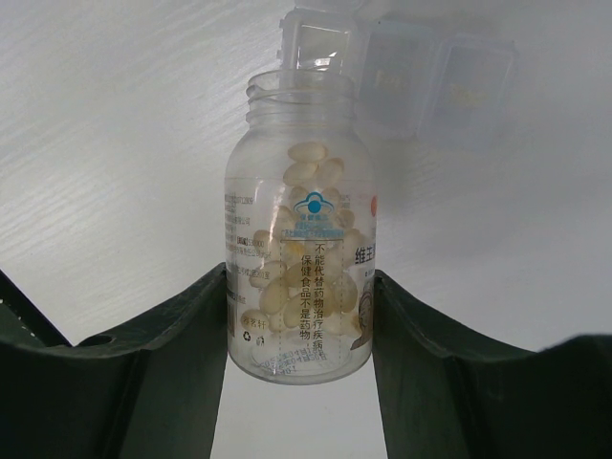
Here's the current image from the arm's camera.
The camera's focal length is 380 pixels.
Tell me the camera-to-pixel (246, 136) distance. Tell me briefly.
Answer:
The distance between the lens and pixel (246, 136) is 118 mm.
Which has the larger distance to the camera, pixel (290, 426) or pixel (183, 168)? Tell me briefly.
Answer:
Of pixel (290, 426) and pixel (183, 168), the camera is farther from pixel (290, 426).
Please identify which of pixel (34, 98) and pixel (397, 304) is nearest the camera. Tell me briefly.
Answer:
In the comparison between pixel (34, 98) and pixel (397, 304), the closer to the camera is pixel (397, 304).
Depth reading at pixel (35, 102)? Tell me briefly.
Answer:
From where the picture was taken, pixel (35, 102) is about 179 mm away.
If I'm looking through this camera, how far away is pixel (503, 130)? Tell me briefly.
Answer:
Pixel (503, 130) lies at roughly 162 mm from the camera.
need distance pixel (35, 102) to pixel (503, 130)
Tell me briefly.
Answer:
From pixel (35, 102) to pixel (503, 130) it is 218 mm.
